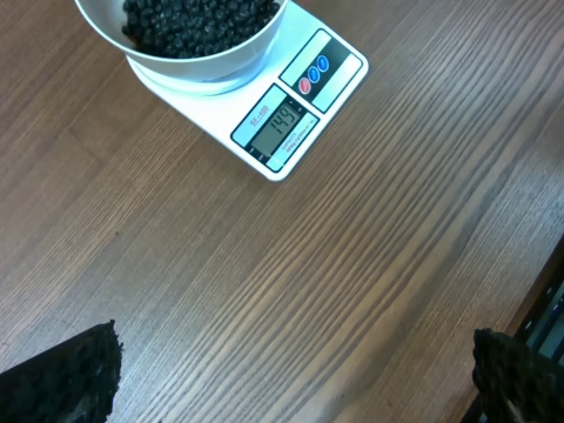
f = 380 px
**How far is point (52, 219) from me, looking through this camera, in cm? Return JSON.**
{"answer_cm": 35.9}

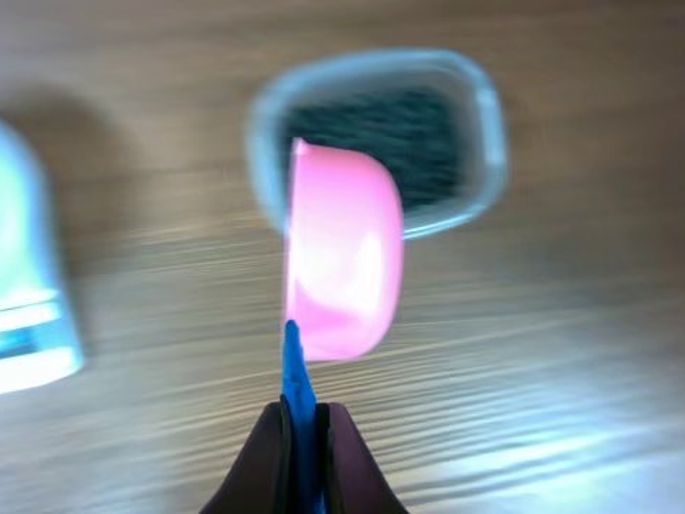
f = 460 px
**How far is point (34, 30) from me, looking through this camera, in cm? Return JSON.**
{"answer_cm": 32.8}

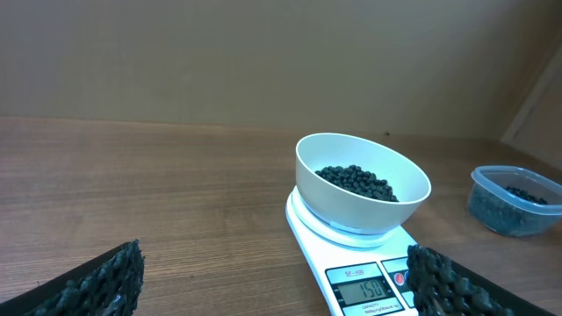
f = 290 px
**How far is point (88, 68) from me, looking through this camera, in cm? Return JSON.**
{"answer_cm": 49.8}

